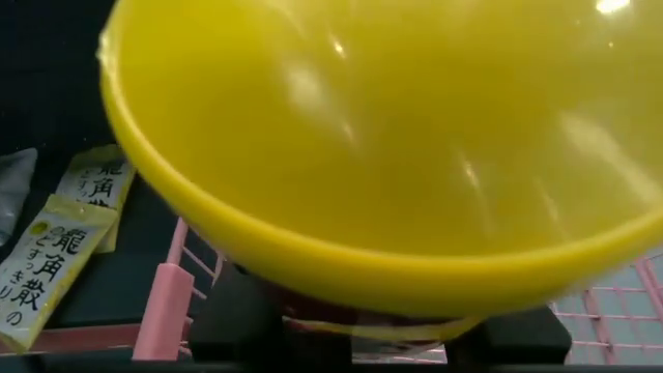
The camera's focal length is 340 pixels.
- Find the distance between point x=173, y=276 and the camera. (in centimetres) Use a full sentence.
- The distance between the lens and point x=173, y=276 is 21.7 cm.
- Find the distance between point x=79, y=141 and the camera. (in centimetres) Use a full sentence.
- The distance between the lens and point x=79, y=141 is 57.2 cm.
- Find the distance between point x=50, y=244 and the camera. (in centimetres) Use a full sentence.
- The distance between the lens and point x=50, y=244 is 47.2 cm.
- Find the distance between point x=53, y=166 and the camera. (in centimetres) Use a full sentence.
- The distance between the lens and point x=53, y=166 is 58.8 cm.
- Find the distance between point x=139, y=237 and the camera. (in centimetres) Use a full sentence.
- The distance between the lens and point x=139, y=237 is 48.9 cm.
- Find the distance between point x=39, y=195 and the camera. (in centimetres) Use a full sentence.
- The distance between the lens and point x=39, y=195 is 55.6 cm.
